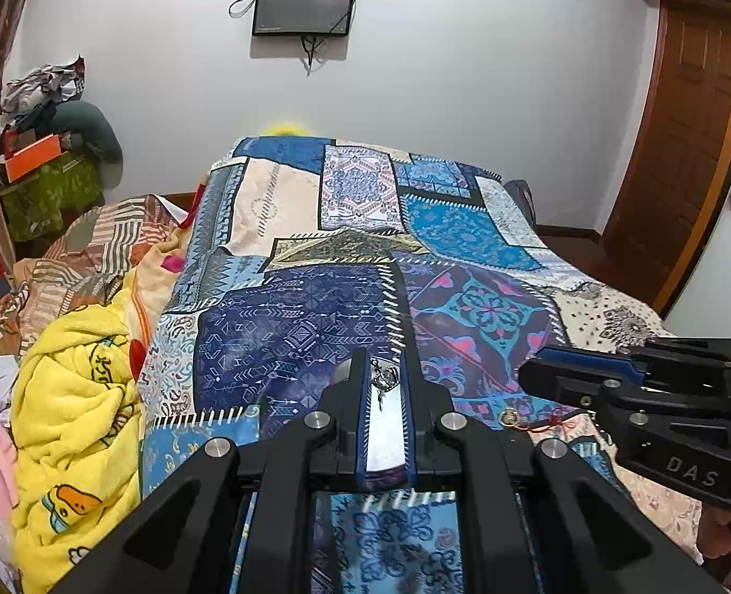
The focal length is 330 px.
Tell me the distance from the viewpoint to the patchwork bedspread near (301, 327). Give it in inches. 11.5
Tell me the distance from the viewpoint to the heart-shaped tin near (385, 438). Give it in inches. 8.1
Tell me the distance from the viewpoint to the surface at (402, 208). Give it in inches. 26.0
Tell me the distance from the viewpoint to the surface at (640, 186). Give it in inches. 55.5
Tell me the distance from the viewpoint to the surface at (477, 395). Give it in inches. 10.8
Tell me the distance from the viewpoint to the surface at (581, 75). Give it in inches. 46.6
